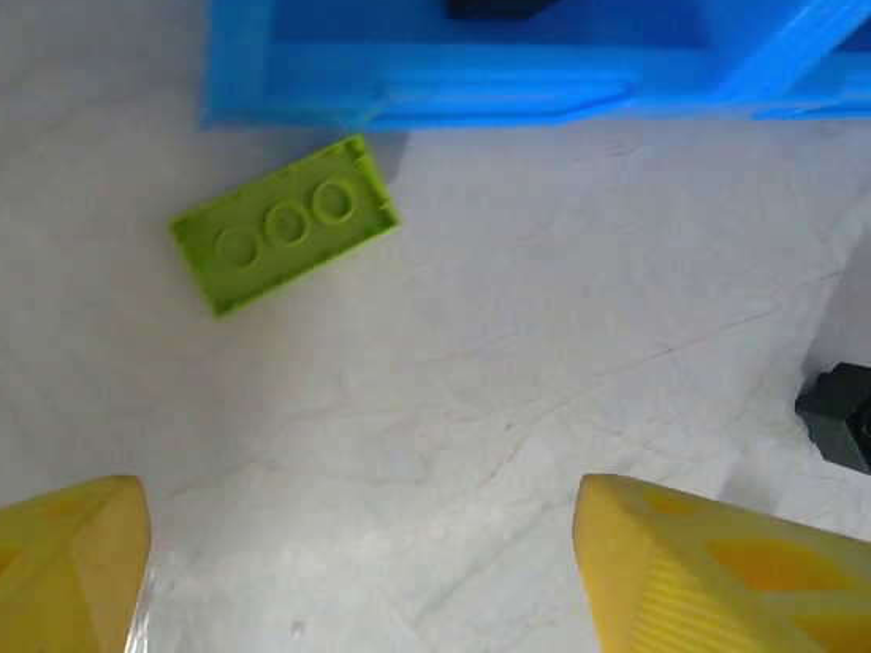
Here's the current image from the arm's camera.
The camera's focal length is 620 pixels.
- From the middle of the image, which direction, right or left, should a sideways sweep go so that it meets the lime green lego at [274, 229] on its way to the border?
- Left.
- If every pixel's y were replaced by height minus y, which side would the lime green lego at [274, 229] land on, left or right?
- Left.
